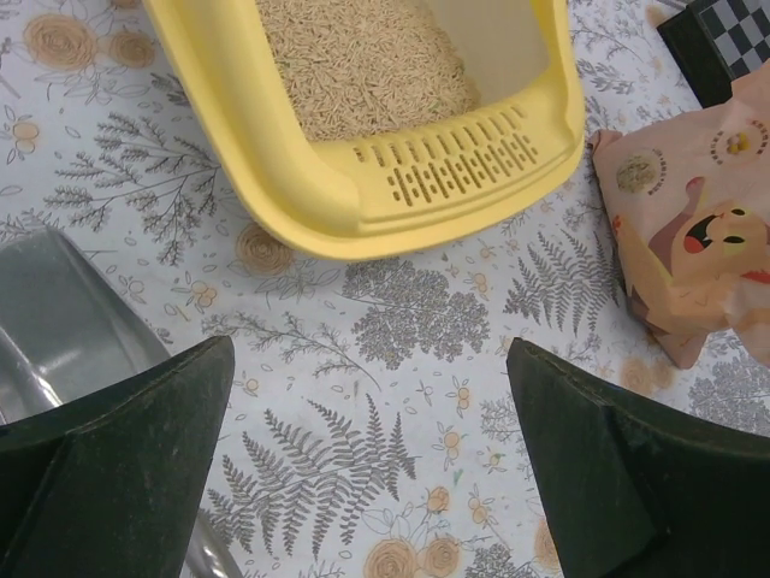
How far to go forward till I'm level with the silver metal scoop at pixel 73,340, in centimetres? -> Something like 6.8 centimetres.
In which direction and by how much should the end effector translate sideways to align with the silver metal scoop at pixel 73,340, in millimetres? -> From here, 172 millimetres to the left.
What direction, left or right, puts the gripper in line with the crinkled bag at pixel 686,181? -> Looks like right.
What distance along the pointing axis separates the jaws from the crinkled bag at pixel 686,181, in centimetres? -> 24.3 centimetres.
